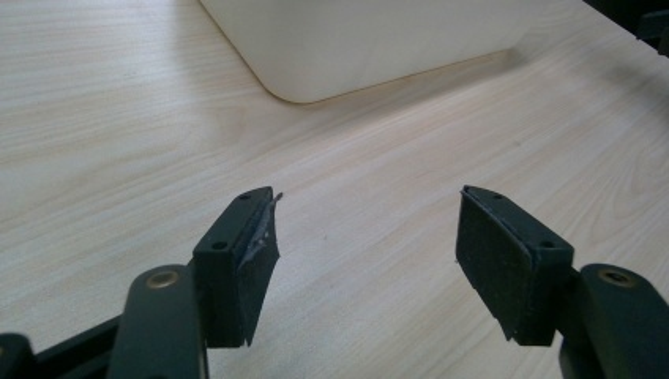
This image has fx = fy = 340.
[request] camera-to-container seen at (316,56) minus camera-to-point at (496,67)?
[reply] Approx. -5.1 inches
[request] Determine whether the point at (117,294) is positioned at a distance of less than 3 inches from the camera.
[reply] No
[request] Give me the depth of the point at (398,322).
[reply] Approx. 6.3 inches
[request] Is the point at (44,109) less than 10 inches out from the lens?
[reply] Yes
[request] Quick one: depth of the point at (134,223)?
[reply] Approx. 6.0 inches
